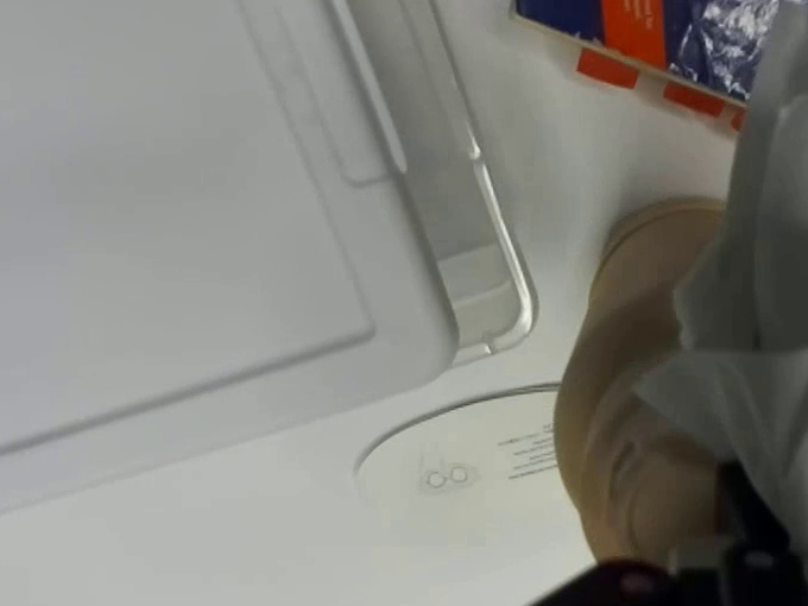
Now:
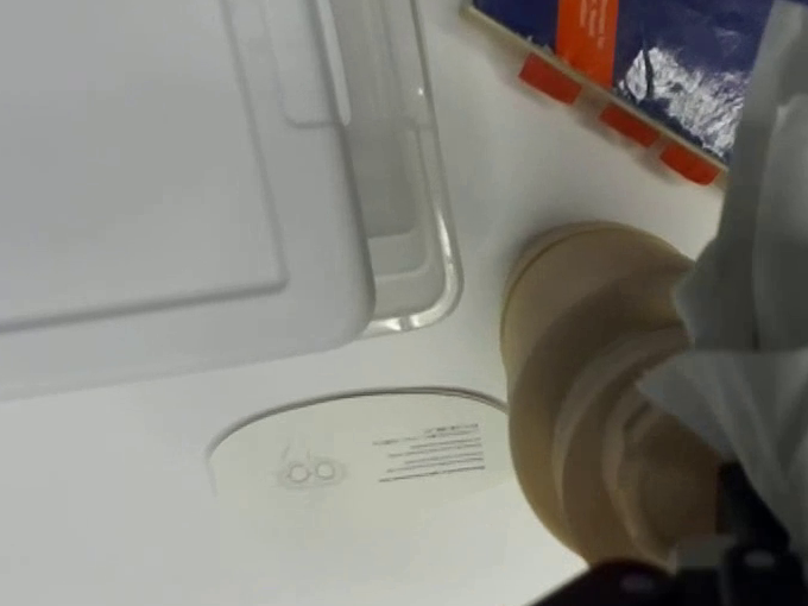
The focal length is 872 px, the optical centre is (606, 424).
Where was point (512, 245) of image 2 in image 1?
[600, 231]
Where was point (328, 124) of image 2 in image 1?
[386, 177]
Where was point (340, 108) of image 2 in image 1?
[395, 158]
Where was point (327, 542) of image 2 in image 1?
[472, 537]
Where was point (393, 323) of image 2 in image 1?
[484, 347]
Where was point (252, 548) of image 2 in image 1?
[407, 549]
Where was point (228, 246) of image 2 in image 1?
[319, 305]
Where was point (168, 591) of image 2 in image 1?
[343, 593]
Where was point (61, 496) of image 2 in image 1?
[241, 520]
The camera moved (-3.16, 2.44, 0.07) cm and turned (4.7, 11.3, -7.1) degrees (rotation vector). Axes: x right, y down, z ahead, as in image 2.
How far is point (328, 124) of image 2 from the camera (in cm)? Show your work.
Same point in image 1: (386, 177)
Lens distortion: small
Without the rotation = (386, 177) rotated by (-4.7, -11.3, 7.1) degrees = (229, 201)
Disparity in x = 229 − 328 = -99 px
Pixels from centre = 229 − 606 = -377 px
Depth = (focal length × move right − pixels from centre × move ahead) / disparity = (872 × (-3.16) − (-377) × 0.07) / (-99) = (-2755.52 − (-26.39)) / (-99) = -2729.13 / (-99) = 27.6 cm
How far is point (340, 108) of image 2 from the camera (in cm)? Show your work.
Same point in image 1: (395, 158)
Lens distortion: small
Without the rotation = (395, 158) rotated by (-4.7, -11.3, 7.1) degrees = (242, 184)
Disparity in x = 242 − 340 = -98 px
Pixels from centre = 242 − 606 = -364 px
Depth = (focal length × move right − pixels from centre × move ahead) / disparity = (872 × (-3.16) − (-364) × 0.07) / (-98) = (-2755.52 − (-25.48)) / (-98) = -2730.04 / (-98) = 27.9 cm
